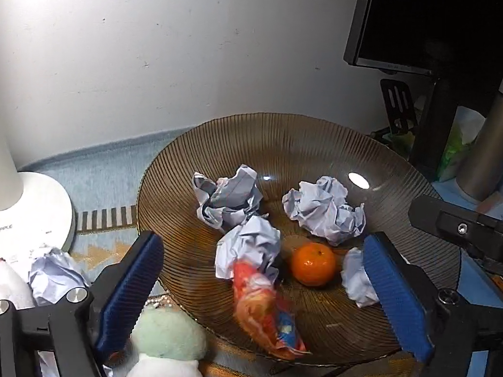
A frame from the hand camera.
| the orange tangerine at <313, 263> camera range | 226 millimeters |
| object width the orange tangerine at <313, 263> | 40 millimeters |
| depth at the white desk lamp at <12, 219> | 209 millimeters |
| the orange tangerine at <313, 263> to the white desk lamp at <12, 219> dist | 285 millimeters |
